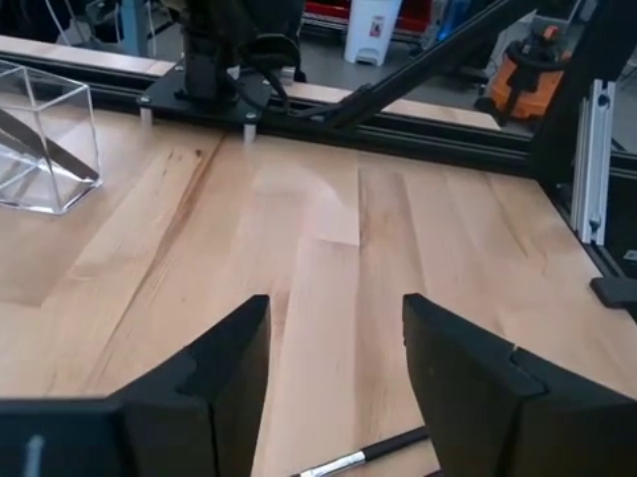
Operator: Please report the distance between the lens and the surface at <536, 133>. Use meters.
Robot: The surface at <536, 133> sits about 0.456m away.
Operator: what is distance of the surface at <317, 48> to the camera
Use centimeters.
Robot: Its depth is about 383.4cm.
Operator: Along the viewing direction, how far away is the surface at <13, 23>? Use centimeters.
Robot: Approximately 152.6cm.
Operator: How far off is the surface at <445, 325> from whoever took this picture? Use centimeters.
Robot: That's 8.6cm.
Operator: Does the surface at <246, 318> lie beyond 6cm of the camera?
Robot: yes
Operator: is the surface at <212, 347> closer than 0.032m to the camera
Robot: no
